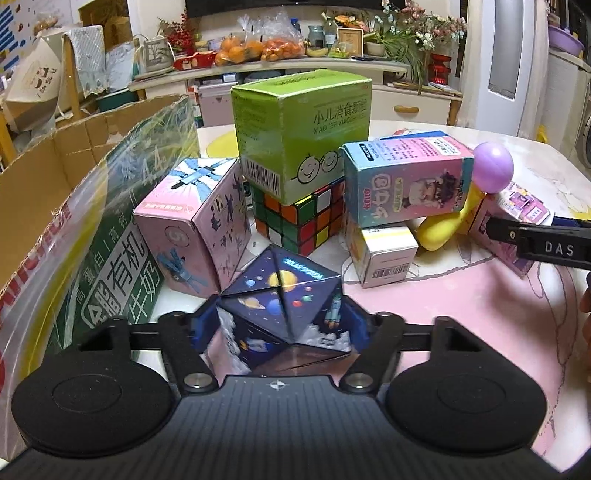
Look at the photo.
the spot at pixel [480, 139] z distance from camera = 0.405 m
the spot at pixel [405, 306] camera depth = 0.185 m
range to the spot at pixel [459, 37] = 0.930 m
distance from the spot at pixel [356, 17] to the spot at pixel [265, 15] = 0.506 m
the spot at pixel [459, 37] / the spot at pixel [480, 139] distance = 1.157 m
